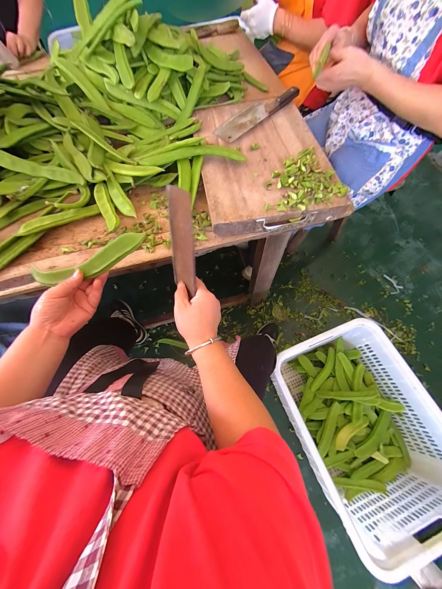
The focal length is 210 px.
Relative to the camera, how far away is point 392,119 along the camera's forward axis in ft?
1.937

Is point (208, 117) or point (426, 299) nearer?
point (208, 117)

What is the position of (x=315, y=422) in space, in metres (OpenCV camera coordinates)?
(0.395, 0.535, 0.888)

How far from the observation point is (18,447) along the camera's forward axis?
0.191 metres

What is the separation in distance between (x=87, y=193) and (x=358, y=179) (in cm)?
75.9

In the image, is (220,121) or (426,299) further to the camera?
(426,299)

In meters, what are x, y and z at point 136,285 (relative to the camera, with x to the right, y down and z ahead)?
(-0.492, -0.053, 1.237)

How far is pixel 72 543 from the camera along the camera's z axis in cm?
12.2

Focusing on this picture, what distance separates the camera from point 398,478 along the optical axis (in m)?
0.814

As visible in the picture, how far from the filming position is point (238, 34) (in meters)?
0.987

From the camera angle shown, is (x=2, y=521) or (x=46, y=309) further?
(x=46, y=309)

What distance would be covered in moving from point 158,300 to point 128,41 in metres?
0.953

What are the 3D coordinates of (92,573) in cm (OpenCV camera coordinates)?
(-6.5, 14.1, 10.7)

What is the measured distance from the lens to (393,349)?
77.2 cm

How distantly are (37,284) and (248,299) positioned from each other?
33.11 inches

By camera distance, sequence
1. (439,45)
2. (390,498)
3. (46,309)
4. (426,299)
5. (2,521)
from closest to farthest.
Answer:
(2,521) < (46,309) < (439,45) < (390,498) < (426,299)

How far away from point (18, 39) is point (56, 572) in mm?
1543

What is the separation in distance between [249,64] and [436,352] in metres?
1.545

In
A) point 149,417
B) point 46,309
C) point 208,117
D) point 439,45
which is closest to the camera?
point 149,417

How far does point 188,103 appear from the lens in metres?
0.628

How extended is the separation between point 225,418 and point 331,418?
0.754 meters

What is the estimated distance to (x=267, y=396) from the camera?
0.998 m

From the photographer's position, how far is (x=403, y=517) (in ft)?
2.197
